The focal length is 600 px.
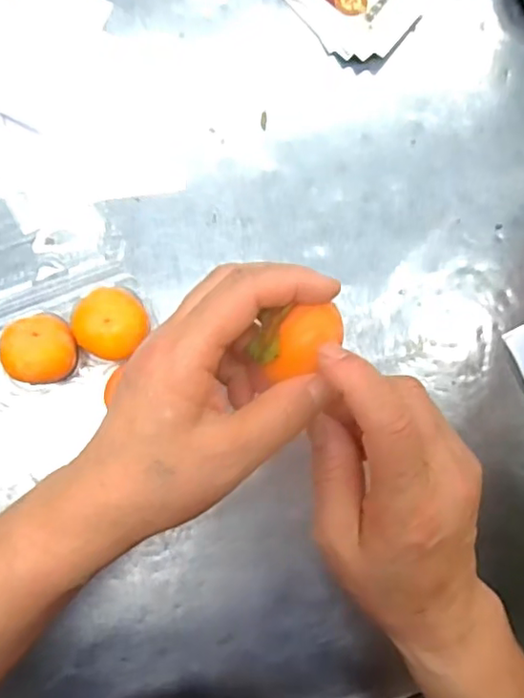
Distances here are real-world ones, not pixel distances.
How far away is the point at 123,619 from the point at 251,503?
0.126 meters

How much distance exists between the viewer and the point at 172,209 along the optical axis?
0.471 m

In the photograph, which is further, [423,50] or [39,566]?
[423,50]

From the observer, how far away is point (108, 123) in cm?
47.5

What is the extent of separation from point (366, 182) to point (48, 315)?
266mm

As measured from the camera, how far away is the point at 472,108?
0.506 m

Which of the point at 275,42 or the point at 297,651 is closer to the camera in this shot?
the point at 297,651

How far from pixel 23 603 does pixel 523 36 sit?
0.558 meters

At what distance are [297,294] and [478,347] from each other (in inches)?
10.83

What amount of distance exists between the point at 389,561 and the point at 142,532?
0.106 metres

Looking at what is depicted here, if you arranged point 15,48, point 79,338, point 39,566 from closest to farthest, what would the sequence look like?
1. point 39,566
2. point 79,338
3. point 15,48

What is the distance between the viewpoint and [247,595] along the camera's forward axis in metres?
0.441

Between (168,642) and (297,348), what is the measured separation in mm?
293

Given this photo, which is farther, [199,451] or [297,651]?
[297,651]

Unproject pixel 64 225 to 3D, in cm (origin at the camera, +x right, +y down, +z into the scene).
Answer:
(-14.9, -9.2, 46.0)

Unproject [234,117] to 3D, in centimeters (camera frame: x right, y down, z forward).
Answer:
(-2.2, -18.1, 48.3)

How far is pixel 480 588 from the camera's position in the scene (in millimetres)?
287

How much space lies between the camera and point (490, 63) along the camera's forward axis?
512 millimetres

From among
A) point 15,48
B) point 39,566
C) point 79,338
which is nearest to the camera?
point 39,566

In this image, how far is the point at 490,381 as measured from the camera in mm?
477

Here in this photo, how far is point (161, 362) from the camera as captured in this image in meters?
0.240

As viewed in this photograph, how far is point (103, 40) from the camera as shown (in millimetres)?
479

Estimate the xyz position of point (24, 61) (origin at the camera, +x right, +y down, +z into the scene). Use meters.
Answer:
(-0.180, -0.217, 0.469)
